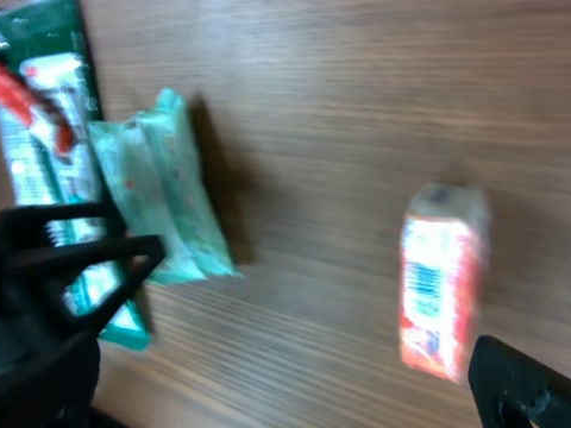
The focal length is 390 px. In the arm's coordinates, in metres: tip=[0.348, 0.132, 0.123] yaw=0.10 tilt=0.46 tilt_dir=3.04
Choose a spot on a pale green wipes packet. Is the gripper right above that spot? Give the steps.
Pale green wipes packet: at (146, 150)
Spot straight below the gripper: (392, 204)
Offset right in the picture ≈ -0.155 m
Offset up in the picture ≈ 0.020 m
Picture right, in the arm's axes = (cos(yaw), sin(yaw)) = (cos(0.10), sin(0.10)) = (0.995, 0.100)
Picture up, in the arm's axes = (-sin(yaw), cos(yaw)) = (-0.100, 0.995)
Move = offset right × picture right + offset up × picture up = -0.155 × (0.995, 0.100) + 0.020 × (-0.100, 0.995) = (-0.156, 0.004) m
New position = tip + move = (0.348, 0.132) + (-0.156, 0.004) = (0.192, 0.136) m
Length of the move = √((-0.156)² + 0.004²) = 0.156 m
Lined up (within 0.02 m)? 0.156 ≥ 0.02, so no
